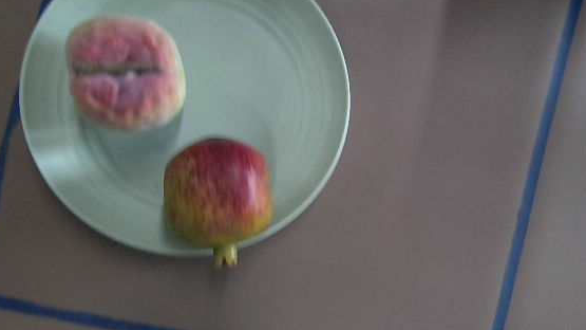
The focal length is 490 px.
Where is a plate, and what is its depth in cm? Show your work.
Position in the image: (260, 50)
Edge pixels: (24, 131), (344, 61)
Apparent size = sqrt((344 - 24)^2 + (131 - 61)^2) = 328 px
Real size ≈ 23.1 cm
Depth = focal length * real size / apparent size = 490 * 23.1 / 328 = 34.5 cm
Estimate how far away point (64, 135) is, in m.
0.347
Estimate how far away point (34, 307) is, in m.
0.362
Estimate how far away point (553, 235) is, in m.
0.409
